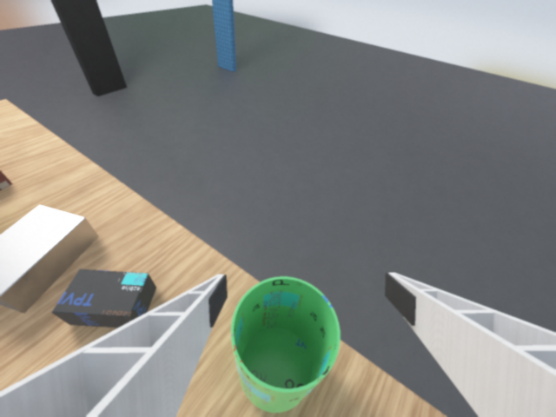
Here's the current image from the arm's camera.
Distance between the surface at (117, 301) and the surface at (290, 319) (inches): 6.0
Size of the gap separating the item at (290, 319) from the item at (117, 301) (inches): 3.8
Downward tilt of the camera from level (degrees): 46
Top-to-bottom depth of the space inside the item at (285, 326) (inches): 3.7
